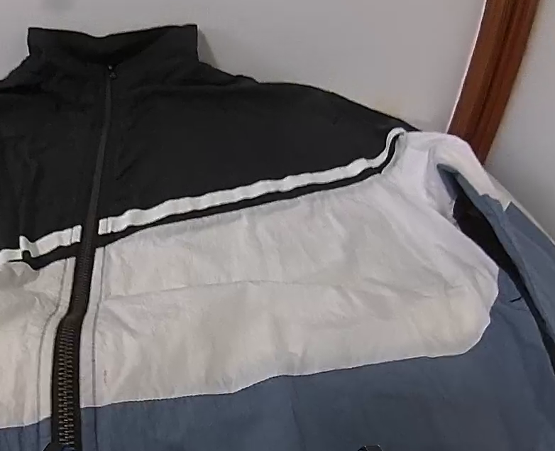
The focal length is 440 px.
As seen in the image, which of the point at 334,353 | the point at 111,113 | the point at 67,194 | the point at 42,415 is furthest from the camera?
the point at 111,113

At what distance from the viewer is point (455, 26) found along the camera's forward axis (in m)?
0.57

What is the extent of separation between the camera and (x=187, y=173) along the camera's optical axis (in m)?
0.36

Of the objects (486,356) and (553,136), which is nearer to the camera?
(486,356)

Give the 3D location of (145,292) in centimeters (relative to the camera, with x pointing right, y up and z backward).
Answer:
(-7.5, -3.7, -23.9)

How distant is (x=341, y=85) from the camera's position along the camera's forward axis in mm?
599

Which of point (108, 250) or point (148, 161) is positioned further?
point (148, 161)

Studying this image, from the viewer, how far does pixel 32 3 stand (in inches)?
16.55

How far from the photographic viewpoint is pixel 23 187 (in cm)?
30.7

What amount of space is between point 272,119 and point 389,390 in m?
0.35

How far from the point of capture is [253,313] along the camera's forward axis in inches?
8.57

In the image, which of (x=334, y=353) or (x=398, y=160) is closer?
(x=334, y=353)

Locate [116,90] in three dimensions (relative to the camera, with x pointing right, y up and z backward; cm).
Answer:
(-17.7, 16.5, -46.9)

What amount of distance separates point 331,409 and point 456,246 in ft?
0.65

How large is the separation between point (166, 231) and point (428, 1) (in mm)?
510

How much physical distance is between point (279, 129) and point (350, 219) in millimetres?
155

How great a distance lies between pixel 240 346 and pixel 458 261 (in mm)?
198

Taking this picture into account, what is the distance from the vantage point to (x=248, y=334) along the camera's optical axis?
20.4 cm

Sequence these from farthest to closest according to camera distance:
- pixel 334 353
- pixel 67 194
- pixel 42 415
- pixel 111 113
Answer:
pixel 111 113 > pixel 67 194 > pixel 334 353 > pixel 42 415

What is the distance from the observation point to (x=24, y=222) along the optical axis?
0.900ft

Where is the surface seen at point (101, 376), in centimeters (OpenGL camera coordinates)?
(-7.3, -6.1, -16.3)

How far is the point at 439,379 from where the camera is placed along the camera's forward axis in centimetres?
20.9

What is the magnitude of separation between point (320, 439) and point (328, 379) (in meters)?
0.03
